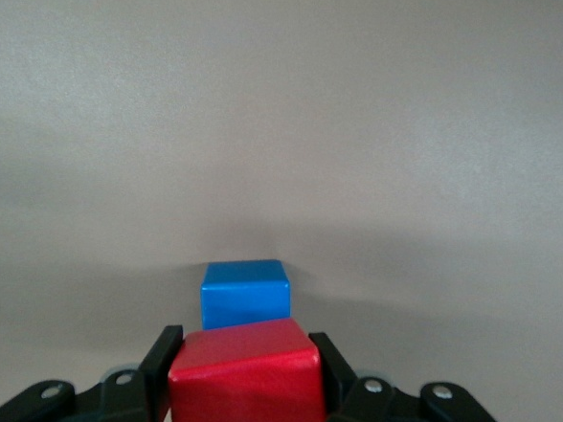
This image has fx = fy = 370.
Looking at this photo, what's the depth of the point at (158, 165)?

Maybe 23.4 centimeters.

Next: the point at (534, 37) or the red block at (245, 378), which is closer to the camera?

It's the red block at (245, 378).

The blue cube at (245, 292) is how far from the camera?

Maybe 20.2 centimeters.

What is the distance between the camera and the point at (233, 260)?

Looks like 24.7 centimeters.

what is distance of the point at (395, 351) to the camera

Looks like 26.8 centimeters.

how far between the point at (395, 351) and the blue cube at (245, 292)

Estimated: 13.5 centimeters.

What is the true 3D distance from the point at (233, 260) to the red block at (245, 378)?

Looks like 12.6 centimeters.

